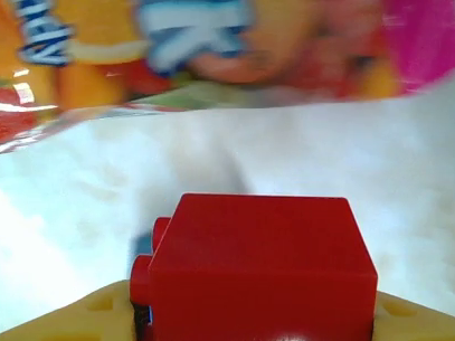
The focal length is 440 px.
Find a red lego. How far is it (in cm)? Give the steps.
Position in the image: (257, 284)
Edges: (131, 301), (374, 308)
Span in the image = √((374 - 131)² + (308 - 301)²) = 243 px
Real span ≈ 4.3 cm
Distance from the camera = focal length · real span / span in the image = 440 · 4.3 / 243 = 7.8 cm
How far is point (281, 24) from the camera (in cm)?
13.1
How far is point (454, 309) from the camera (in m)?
0.23
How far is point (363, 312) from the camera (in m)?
0.07
